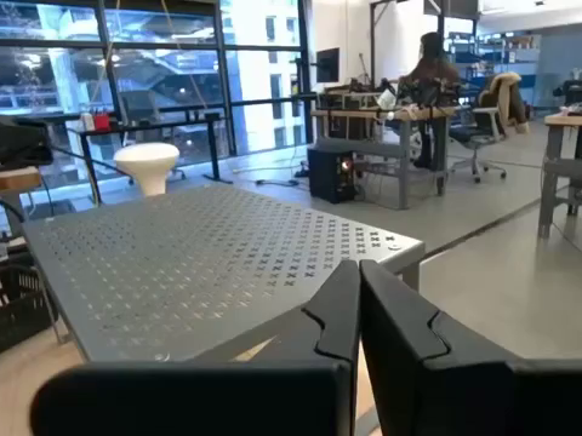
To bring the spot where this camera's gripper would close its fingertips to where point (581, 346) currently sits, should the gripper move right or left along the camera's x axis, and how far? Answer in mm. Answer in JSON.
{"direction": "right", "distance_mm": 1184}

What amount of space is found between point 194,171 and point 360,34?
8.320 ft

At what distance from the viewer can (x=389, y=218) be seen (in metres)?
3.14

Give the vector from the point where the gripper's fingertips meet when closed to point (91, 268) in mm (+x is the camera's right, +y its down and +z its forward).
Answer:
(-161, 18, 184)

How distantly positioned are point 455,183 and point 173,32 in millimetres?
3421

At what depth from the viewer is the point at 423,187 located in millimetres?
3708

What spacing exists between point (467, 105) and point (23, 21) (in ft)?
13.65

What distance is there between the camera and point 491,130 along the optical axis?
3.57m

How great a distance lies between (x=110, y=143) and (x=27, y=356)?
13.503 ft

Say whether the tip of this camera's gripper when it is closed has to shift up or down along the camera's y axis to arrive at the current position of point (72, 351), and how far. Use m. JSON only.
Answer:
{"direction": "down", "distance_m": 0.121}

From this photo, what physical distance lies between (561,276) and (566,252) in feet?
1.20

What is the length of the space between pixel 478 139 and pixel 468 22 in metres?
1.76

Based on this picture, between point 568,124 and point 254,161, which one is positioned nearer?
point 568,124

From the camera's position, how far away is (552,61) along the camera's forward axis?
414.7 cm

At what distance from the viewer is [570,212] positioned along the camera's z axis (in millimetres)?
2926

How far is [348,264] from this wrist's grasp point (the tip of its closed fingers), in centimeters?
1.0

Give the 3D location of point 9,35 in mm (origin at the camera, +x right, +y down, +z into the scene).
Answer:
(-2483, -1617, 3706)

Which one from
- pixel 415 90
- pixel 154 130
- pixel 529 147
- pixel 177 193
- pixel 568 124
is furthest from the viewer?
pixel 529 147

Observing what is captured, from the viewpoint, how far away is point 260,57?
15.912 ft

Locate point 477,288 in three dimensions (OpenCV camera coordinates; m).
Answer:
(1.003, 0.382, 2.041)

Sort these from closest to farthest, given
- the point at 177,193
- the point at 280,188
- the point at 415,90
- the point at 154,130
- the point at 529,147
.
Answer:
the point at 177,193 → the point at 415,90 → the point at 280,188 → the point at 154,130 → the point at 529,147

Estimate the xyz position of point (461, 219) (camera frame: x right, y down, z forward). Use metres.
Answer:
(1.337, 0.014, 2.986)

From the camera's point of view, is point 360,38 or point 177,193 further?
point 360,38

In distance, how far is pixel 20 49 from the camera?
3.77m

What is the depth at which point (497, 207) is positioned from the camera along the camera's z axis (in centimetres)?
315.6

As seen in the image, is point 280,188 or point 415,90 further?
point 280,188

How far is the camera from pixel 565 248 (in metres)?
2.39
